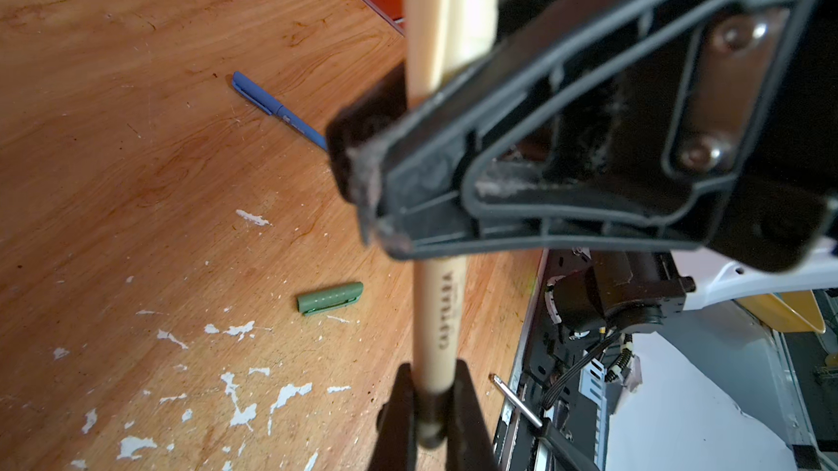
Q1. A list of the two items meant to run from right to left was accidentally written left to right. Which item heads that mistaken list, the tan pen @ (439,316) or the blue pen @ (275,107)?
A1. The blue pen

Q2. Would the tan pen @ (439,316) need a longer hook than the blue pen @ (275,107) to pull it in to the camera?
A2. No

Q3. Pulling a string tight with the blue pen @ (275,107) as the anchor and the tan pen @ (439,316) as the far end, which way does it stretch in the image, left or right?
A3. Right

